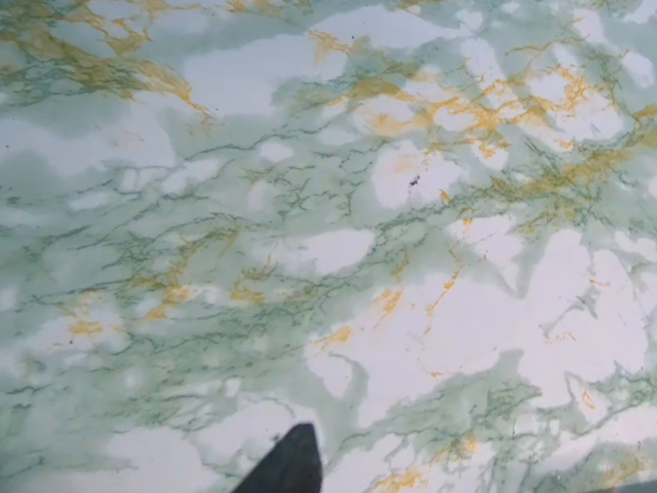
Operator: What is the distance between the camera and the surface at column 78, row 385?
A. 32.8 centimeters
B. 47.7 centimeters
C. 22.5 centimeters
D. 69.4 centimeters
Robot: A. 32.8 centimeters
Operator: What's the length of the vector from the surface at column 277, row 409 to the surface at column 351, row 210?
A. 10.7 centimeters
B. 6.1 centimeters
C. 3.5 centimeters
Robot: A. 10.7 centimeters
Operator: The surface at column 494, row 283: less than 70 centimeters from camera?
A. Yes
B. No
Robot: A. Yes
